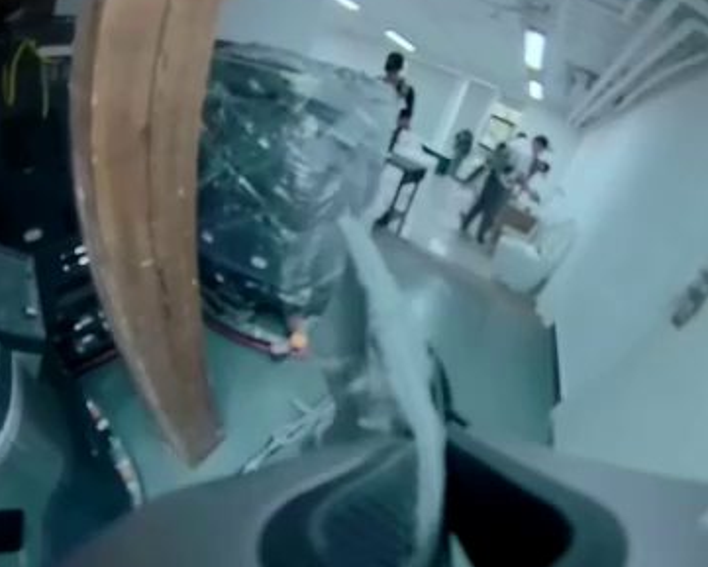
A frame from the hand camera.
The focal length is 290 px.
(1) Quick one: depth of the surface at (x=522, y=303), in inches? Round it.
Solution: 94
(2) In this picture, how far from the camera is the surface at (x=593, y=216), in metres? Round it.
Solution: 2.06
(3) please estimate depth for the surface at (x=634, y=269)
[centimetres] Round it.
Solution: 107
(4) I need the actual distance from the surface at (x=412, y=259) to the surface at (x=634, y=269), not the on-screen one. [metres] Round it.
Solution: 1.48
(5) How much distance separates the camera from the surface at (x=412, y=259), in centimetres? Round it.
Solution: 219
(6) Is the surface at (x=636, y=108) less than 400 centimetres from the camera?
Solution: yes
